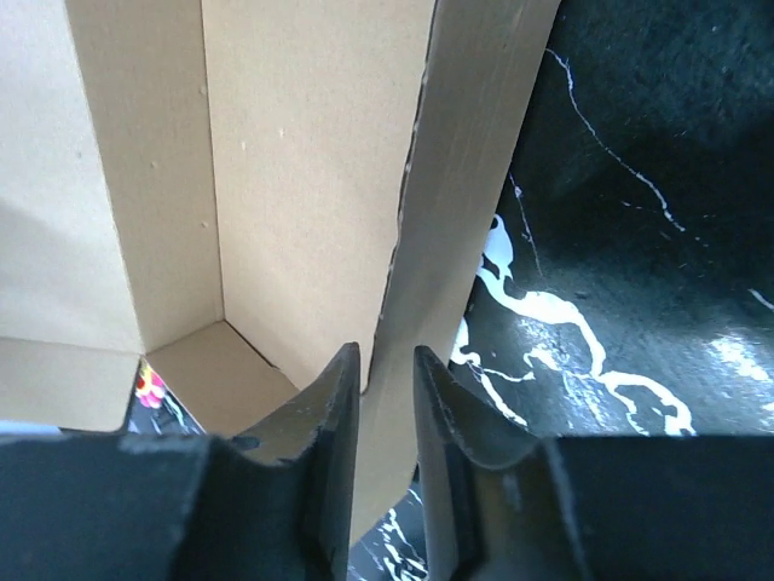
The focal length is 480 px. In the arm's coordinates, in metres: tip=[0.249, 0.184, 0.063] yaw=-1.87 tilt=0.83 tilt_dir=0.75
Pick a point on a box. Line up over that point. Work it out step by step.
Box: at (235, 200)
Where the gripper would land: (395, 351)
Gap right in the picture ≈ -0.161 m
Gap up in the picture ≈ 0.010 m
Picture right, in the arm's axes = (cos(yaw), sin(yaw)) = (cos(-1.87), sin(-1.87)) = (-0.295, -0.956)
Picture up, in the arm's axes = (-sin(yaw), cos(yaw)) = (0.956, -0.295)
Move = gap right * picture right + gap up * picture up = -0.161 * (-0.295, -0.956) + 0.010 * (0.956, -0.295) = (0.057, 0.151) m
Target = tip + move = (0.249, 0.184) + (0.057, 0.151) = (0.306, 0.335) m
Distance to move = sqrt(0.057^2 + 0.151^2) = 0.161 m
Already lined up (within 0.02 m)? 0.161 >= 0.02, so no
